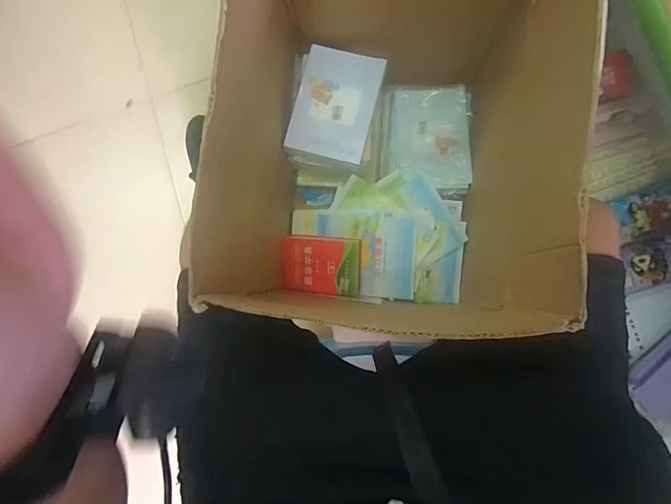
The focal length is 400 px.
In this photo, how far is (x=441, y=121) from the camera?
72.0 centimetres

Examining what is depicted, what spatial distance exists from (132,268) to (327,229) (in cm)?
60.8

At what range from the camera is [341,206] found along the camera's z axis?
0.72 metres

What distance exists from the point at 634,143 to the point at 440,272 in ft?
1.57

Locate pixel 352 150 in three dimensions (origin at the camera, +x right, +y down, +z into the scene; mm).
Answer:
(27, -160, 631)

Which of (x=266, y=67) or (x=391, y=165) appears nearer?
(x=266, y=67)

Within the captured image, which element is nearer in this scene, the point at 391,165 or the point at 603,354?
the point at 603,354

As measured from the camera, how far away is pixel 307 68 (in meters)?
0.65

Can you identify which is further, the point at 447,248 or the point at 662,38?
the point at 447,248

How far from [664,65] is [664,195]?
12.69 inches

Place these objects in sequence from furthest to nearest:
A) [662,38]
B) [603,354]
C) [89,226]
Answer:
[89,226]
[662,38]
[603,354]

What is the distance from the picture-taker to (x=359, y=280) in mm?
720

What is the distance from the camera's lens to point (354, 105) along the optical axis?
2.114ft

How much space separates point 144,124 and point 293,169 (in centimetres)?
58.4

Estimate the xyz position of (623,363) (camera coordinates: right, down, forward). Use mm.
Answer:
(299, 115, 417)

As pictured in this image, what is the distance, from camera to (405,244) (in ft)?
2.35

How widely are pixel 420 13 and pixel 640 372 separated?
2.520 ft

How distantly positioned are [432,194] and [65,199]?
829mm

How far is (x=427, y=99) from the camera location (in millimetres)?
713

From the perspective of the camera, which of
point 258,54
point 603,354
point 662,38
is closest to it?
point 603,354

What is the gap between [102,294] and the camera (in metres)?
1.00

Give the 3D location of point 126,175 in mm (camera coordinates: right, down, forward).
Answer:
(-536, -197, 1034)

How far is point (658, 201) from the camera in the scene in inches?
29.64
